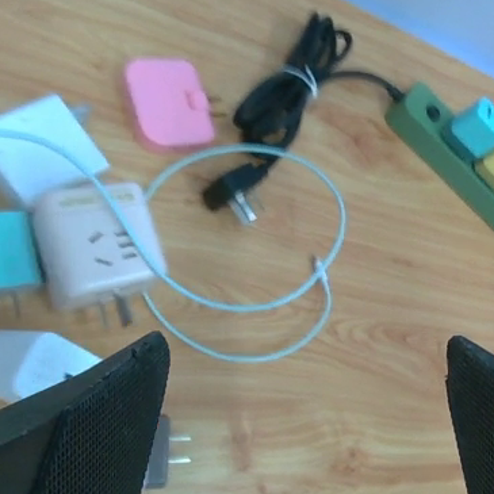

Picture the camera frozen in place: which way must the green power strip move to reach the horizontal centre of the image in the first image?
left

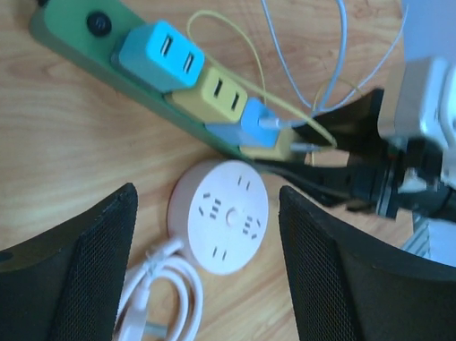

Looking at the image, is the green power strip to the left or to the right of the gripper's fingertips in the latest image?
left

